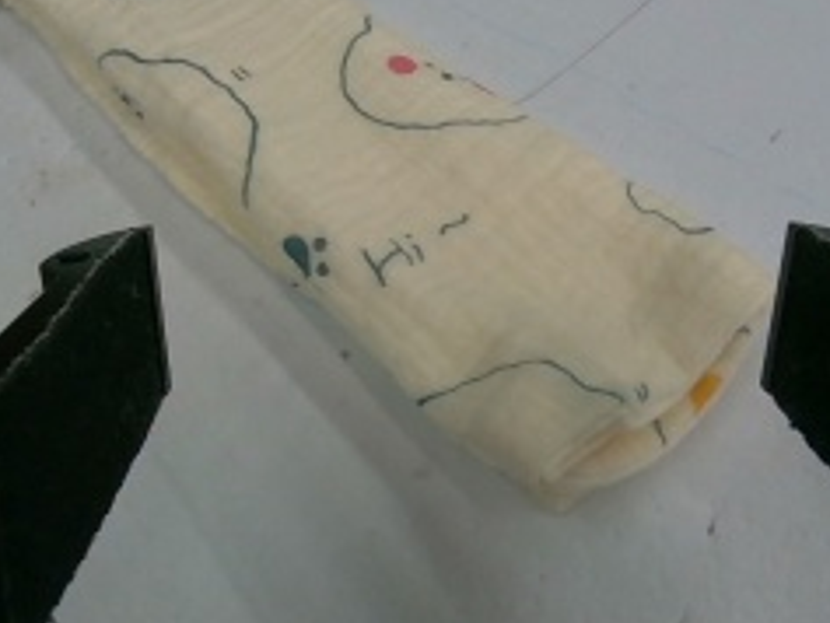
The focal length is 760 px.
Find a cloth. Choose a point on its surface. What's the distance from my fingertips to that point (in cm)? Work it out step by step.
Where the fingertips would meet: pixel (444, 281), depth ≈ 11.2 cm
Cloth: pixel (379, 148), depth ≈ 17.9 cm
Ahead = object depth - fingertip depth = 17.9 - 11.2 = 6.7 cm
Right of the fingertips ≈ -1.0 cm
Down from the fingertips ≈ -2.7 cm
Distance = sqrt(ahead^2 + right^2 + down^2) = sqrt(6.7^2 + (-1.0)^2 + (-2.7)^2) = 7.3 cm
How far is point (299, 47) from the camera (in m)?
0.200
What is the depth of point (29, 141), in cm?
22.9
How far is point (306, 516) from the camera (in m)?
0.155
